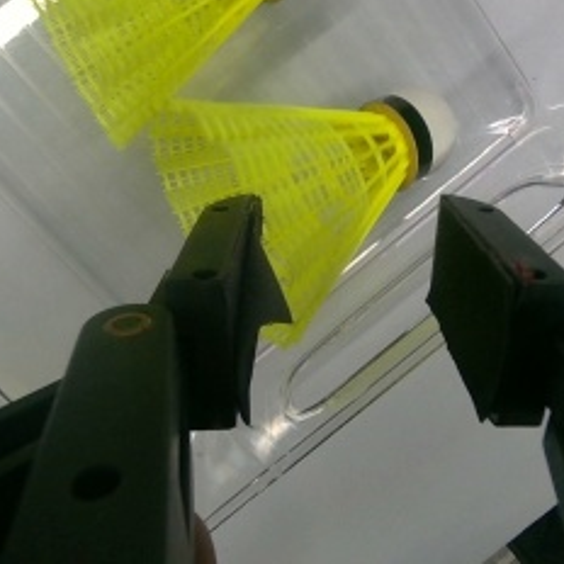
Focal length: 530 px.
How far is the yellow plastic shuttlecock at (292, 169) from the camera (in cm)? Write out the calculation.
Actual size ≈ 5.2 cm
Opposite edges: (209, 102), (368, 230)
Apparent size = sqrt((368 - 209)^2 + (230 - 102)^2) = 204 px
Depth = focal length * actual size / apparent size = 530 * 5.2 / 204 = 13.5 cm
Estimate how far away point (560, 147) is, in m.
0.183
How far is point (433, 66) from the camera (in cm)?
17.1
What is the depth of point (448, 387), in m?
0.195
